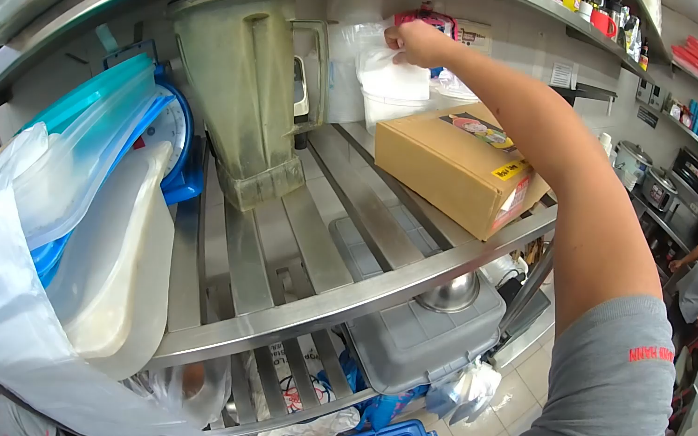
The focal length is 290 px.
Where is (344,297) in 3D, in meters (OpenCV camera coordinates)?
(-0.004, 0.073, 0.258)

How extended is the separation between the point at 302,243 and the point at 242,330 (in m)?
0.120

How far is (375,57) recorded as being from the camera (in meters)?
0.443

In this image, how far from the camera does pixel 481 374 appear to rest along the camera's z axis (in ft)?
2.395

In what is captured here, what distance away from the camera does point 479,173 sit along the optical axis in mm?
288

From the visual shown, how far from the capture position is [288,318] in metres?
0.241

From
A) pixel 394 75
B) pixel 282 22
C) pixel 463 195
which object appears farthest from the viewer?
pixel 394 75

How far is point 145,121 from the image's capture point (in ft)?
0.781

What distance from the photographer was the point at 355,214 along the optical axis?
0.361 meters

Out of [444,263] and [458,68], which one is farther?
[458,68]

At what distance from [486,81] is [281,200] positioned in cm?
31.1

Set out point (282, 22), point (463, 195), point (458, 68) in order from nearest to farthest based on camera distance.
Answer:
point (282, 22), point (463, 195), point (458, 68)

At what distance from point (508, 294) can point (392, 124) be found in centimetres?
67.3

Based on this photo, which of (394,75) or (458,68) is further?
(394,75)

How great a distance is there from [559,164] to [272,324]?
12.04 inches

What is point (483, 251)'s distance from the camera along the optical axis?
30.7 cm

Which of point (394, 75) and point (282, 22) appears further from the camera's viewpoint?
point (394, 75)

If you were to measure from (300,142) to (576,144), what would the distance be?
1.339 feet

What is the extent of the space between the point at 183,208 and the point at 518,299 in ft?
2.435

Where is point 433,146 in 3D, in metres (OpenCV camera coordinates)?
(0.103, -0.087, 0.330)

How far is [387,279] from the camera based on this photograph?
275 mm

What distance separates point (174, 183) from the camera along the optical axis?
14.79 inches

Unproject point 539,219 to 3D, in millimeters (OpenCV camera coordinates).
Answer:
(274, 1, 346)
